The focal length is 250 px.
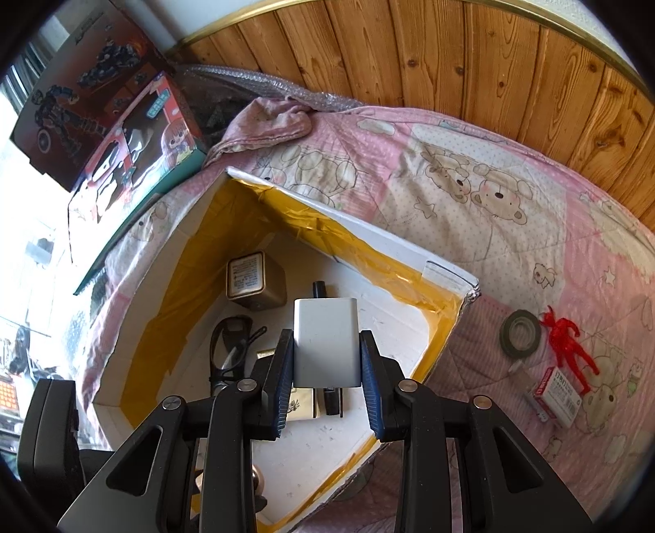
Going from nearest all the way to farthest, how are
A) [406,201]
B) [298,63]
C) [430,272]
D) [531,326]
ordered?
[430,272], [531,326], [406,201], [298,63]

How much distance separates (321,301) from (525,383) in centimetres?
22.6

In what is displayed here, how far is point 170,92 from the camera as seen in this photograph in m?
0.323

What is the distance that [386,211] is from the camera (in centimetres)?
27.9

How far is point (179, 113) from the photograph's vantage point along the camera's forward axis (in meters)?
0.323

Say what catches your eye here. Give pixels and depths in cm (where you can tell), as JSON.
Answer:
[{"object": "wood-panelled wall", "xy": [450, 53]}, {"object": "pink bear-print quilt", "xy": [471, 197], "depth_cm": 25.6}]

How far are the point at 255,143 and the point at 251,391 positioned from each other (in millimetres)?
366

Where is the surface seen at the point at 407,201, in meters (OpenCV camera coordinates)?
(0.096, -0.084, 0.275)

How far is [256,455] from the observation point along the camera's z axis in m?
0.217

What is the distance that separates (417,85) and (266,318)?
1.213 ft

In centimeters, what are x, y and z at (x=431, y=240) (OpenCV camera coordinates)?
(11.4, -3.6, 25.1)

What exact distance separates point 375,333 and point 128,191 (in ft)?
1.569

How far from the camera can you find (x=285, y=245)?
295 mm

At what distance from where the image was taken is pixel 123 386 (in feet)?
0.643

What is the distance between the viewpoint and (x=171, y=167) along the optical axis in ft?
1.081

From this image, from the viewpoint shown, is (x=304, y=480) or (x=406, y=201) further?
(x=406, y=201)

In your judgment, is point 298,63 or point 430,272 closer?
point 430,272

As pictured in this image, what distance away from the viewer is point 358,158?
12.47 inches
